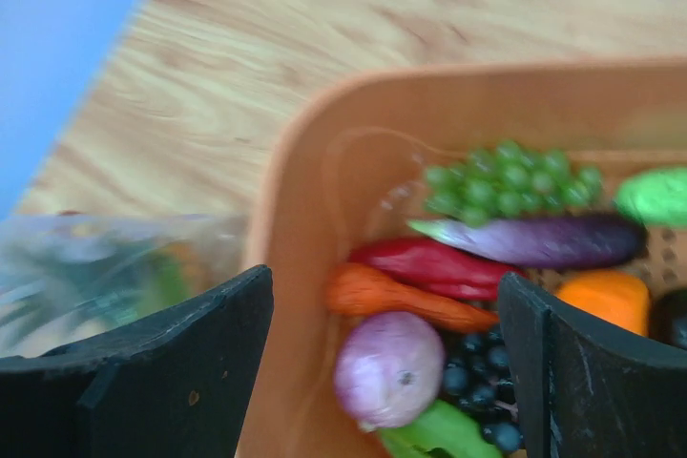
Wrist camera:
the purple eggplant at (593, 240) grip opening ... 34 millimetres
